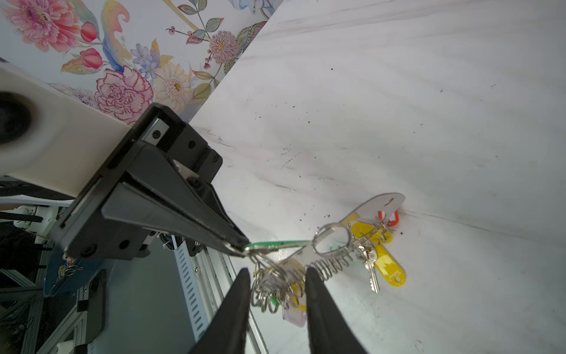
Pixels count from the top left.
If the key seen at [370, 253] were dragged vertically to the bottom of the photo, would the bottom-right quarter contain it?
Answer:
yes
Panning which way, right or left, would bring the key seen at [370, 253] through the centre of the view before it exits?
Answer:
right
